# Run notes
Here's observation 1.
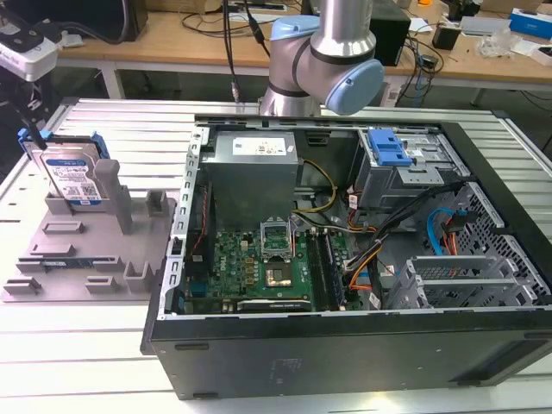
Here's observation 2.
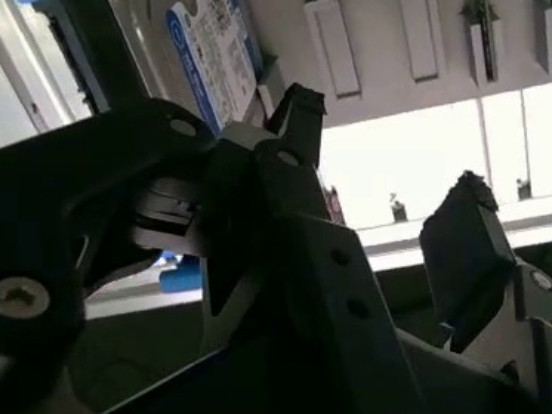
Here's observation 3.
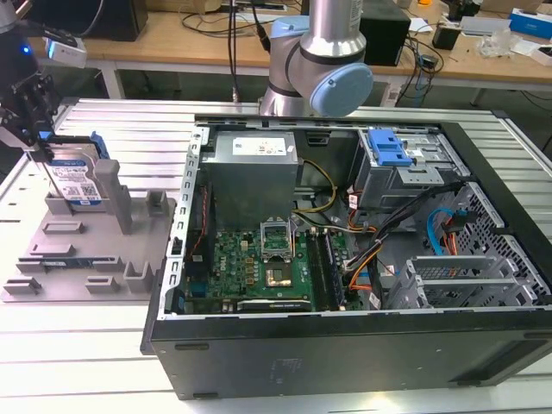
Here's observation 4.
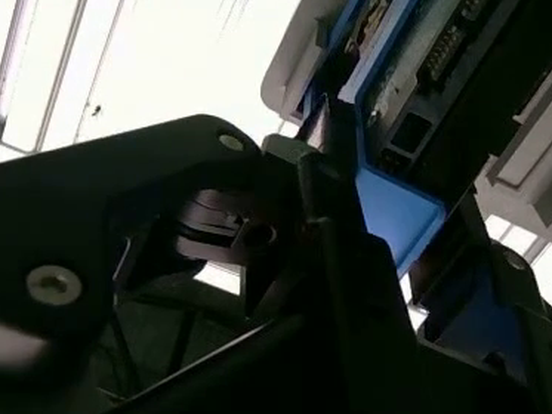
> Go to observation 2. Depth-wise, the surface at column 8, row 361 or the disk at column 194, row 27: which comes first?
The surface at column 8, row 361.
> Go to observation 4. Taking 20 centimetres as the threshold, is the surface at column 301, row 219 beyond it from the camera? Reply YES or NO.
NO.
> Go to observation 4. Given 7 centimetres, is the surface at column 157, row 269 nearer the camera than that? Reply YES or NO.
NO.
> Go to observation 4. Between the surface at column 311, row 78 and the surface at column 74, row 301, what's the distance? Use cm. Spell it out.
Nineteen centimetres.
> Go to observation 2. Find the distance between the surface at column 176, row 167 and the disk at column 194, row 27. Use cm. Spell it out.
Fourteen centimetres.
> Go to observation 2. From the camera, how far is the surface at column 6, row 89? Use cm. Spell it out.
Thirty-six centimetres.
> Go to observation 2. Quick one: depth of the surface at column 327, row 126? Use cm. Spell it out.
Thirty-four centimetres.
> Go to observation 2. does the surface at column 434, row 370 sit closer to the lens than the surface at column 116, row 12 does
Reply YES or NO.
YES.
